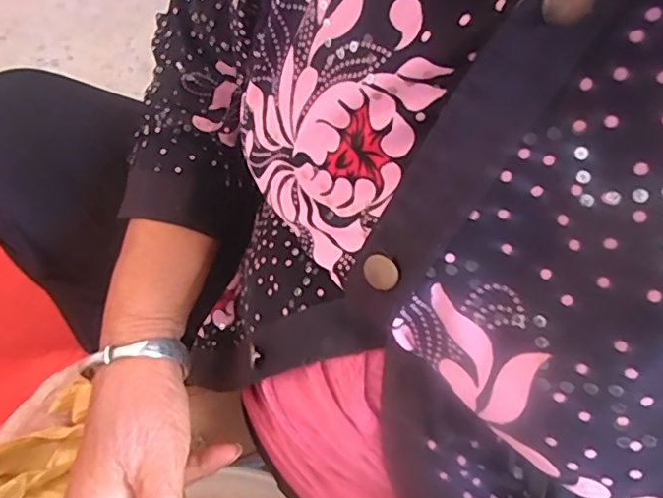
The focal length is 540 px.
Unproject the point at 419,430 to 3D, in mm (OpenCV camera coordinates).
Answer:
(34, 70, 222)

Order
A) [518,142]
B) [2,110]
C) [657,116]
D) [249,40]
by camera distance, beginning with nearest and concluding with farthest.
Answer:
[657,116], [518,142], [249,40], [2,110]

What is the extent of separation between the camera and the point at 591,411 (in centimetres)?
17.1

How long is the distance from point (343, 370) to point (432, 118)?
0.399 ft

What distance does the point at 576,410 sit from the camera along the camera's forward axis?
0.568 ft

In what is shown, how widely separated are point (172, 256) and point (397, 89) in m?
0.175

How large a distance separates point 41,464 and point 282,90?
18.76 inches

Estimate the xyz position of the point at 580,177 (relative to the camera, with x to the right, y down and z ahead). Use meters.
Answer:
(0.068, -0.020, 0.152)

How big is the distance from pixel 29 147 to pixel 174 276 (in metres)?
0.169

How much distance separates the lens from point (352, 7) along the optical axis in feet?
0.593

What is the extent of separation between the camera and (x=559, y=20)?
0.136m

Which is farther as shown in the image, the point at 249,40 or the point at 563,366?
the point at 249,40

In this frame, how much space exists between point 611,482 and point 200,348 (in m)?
0.267

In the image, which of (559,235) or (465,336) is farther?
(465,336)

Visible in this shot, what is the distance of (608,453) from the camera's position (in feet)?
0.579

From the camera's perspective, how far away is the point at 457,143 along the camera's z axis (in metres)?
0.160

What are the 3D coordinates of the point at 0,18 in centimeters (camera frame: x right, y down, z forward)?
(-75.9, -52.9, 116.2)

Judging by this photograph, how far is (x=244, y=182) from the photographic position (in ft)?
1.099

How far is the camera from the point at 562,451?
0.602ft

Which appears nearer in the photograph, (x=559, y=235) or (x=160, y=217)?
(x=559, y=235)

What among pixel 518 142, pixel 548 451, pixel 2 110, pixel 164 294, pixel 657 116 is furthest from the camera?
pixel 2 110

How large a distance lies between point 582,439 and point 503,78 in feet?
0.369

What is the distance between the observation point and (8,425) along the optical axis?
568 mm
